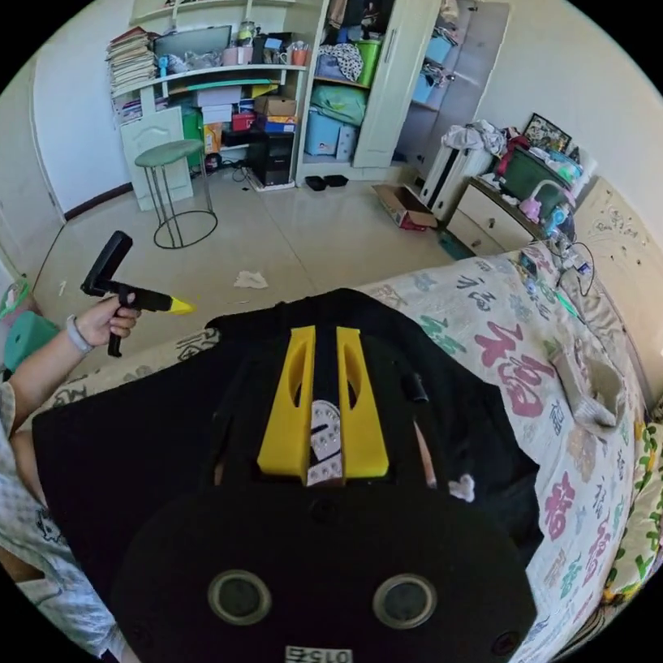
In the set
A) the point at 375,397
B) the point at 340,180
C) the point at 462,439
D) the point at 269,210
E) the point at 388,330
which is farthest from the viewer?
the point at 340,180

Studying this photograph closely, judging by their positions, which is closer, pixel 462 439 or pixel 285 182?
pixel 462 439

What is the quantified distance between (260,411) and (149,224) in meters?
1.709

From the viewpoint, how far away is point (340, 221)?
136.8 centimetres

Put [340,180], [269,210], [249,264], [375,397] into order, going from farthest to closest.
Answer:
[340,180] > [269,210] > [249,264] > [375,397]

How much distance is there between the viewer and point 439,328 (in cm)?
39.0

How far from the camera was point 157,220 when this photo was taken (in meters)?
1.133

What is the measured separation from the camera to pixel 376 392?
81 mm

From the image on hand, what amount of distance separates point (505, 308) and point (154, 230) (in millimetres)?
1732

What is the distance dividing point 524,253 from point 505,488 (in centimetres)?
84.9

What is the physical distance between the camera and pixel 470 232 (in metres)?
1.195

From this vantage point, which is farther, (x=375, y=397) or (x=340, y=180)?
(x=340, y=180)

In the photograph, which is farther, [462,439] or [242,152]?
[242,152]

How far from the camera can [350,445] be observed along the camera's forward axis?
64 mm

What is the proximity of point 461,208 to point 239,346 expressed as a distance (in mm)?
1506

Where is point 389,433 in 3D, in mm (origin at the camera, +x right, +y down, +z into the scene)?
(18, 32, 67)

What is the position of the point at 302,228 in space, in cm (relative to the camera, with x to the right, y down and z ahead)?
(-17.1, -60.8, 126.8)

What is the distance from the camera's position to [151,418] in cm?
21.0

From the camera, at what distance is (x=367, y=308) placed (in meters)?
0.369

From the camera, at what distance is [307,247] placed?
1188 millimetres

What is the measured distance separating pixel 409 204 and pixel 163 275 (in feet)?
5.104

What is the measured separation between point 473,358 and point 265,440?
40.6 centimetres

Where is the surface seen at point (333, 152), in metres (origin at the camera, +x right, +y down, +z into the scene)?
(0.018, -1.477, 1.568)
